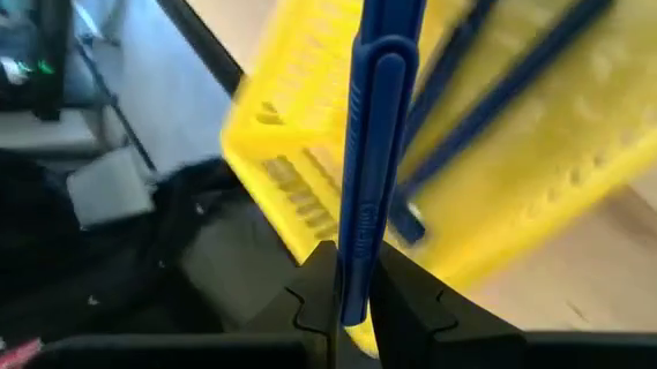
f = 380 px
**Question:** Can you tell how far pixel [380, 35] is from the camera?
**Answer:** It's 2.3in away.

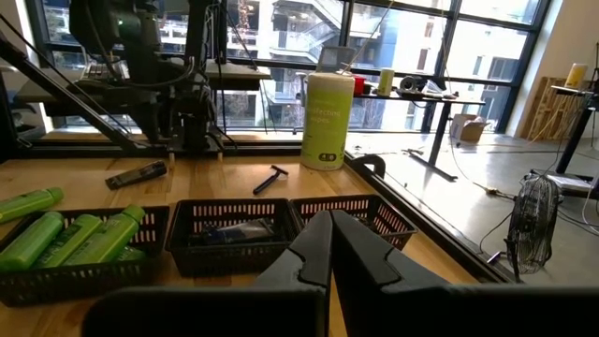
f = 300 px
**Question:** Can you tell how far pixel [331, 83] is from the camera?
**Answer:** It's 25.0in away.

